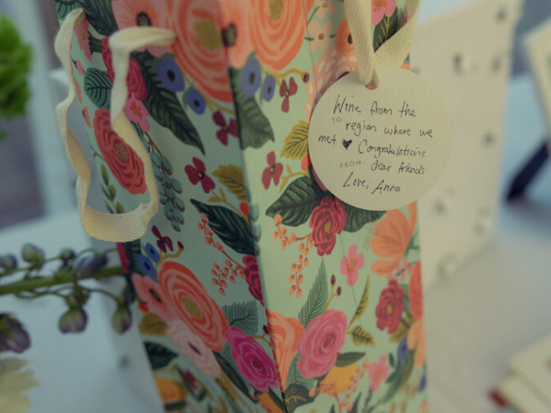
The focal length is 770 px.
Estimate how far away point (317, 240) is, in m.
0.323
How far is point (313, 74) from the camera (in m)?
0.306
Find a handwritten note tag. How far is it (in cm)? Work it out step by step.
Pixel: (380, 139)
Edges: (314, 169), (445, 109)
Apparent size = √((445 − 314)² + (169 − 109)²) = 144 px
Physical size ≈ 6.1 cm
Depth = focal length × physical size / apparent size = 770 × 6.1 / 144 = 32.6 cm
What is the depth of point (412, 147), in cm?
33.7
